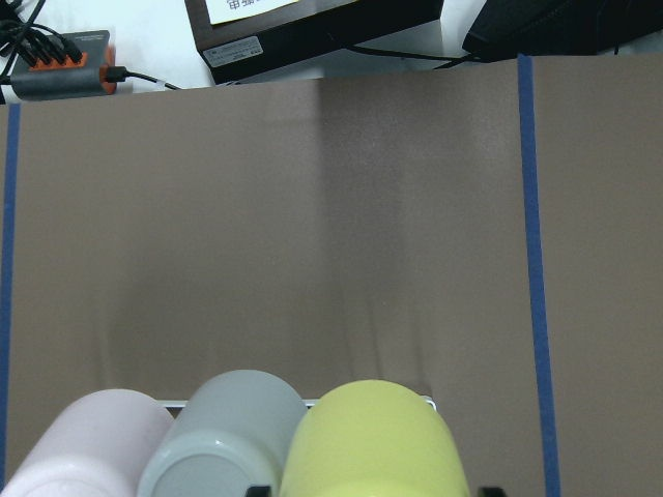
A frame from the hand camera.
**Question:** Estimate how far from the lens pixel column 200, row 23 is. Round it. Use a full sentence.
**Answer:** Pixel column 200, row 23 sits 42 cm from the camera.

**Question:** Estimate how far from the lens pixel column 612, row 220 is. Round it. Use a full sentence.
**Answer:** Pixel column 612, row 220 sits 34 cm from the camera.

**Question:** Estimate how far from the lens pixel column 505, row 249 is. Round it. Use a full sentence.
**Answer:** Pixel column 505, row 249 sits 34 cm from the camera.

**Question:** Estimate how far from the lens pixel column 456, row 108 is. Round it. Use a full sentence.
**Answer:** Pixel column 456, row 108 sits 35 cm from the camera.

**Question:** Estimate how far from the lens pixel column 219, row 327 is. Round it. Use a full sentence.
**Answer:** Pixel column 219, row 327 sits 35 cm from the camera.

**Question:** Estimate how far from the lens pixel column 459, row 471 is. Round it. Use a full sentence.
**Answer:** Pixel column 459, row 471 sits 15 cm from the camera.

